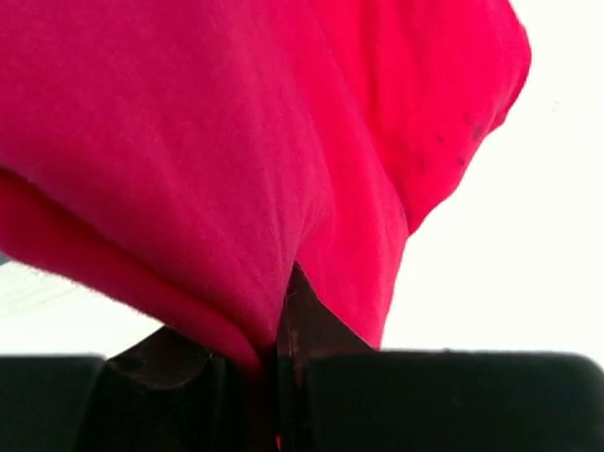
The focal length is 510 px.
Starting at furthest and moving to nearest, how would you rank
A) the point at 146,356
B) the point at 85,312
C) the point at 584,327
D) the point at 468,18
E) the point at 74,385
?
the point at 584,327
the point at 85,312
the point at 468,18
the point at 146,356
the point at 74,385

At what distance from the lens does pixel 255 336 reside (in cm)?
9.4

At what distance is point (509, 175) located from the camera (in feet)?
0.941

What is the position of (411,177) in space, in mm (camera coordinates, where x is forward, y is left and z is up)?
(207, -45, 20)

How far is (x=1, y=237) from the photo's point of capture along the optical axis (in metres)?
0.084

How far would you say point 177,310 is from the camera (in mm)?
90

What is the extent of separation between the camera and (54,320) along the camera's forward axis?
0.799 ft

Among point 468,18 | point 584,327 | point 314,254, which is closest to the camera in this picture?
point 314,254

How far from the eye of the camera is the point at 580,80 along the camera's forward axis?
0.273 meters

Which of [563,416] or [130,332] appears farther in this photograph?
[130,332]

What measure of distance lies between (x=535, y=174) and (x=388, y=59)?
153mm

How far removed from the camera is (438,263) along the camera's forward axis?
0.300m

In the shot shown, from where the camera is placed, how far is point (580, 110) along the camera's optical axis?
282 mm

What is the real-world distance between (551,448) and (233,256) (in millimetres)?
71

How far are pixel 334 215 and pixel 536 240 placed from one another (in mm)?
200

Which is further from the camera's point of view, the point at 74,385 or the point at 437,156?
the point at 437,156

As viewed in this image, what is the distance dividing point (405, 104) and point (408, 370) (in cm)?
17.0

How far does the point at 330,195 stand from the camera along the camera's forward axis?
16.1 cm

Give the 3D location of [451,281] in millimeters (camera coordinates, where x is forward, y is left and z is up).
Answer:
(309, -90, -33)

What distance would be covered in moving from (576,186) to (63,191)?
30.2cm

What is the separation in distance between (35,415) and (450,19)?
7.36 inches

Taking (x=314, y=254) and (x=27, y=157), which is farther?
(x=314, y=254)

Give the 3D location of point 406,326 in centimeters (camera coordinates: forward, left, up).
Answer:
(31.3, -6.4, -6.2)
